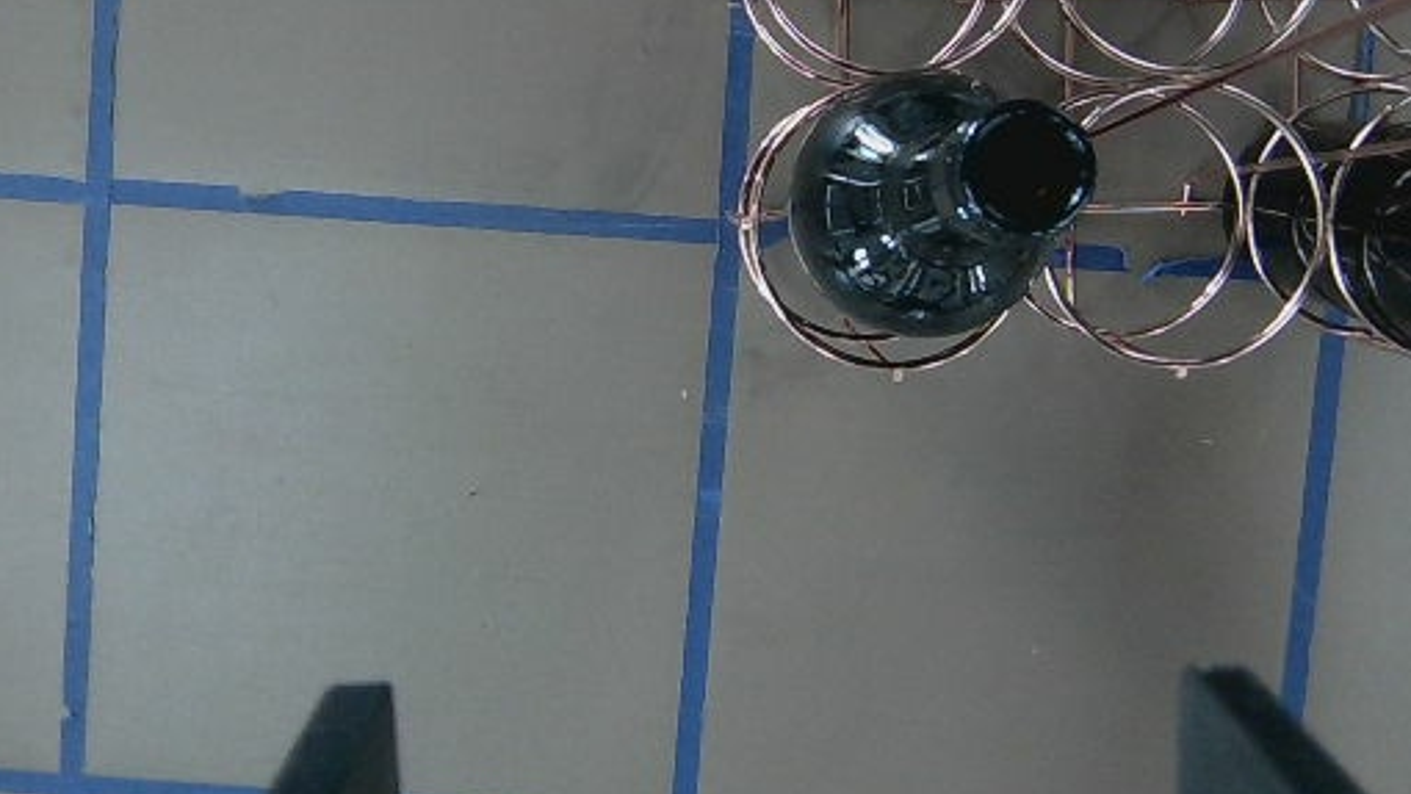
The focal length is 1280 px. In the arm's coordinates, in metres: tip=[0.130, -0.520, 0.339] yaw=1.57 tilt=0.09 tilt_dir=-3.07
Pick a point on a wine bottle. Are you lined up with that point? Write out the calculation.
Wine bottle: pixel (933, 195)
Spot straight below the gripper: (724, 371)
Gap right in the image ≈ 0.041 m
Gap up in the image ≈ 0.065 m
Image right, in the arm's axes = (cos(yaw), sin(yaw)) = (cos(1.57), sin(1.57)) = (0.001, 1.000)
Image up, in the arm's axes = (-sin(yaw), cos(yaw)) = (-1.000, 0.001)
Move = gap right × image right + gap up × image up = 0.041 × (0.001, 1.000) + 0.065 × (-1.000, 0.001) = (-0.065, 0.041) m
New position = tip + move = (0.130, -0.520) + (-0.065, 0.041) = (0.065, -0.479) m
Distance to move = √((-0.065)² + 0.041²) = 0.077 m
Lined up (within 0.02 m)? 0.077 ≥ 0.02, so no
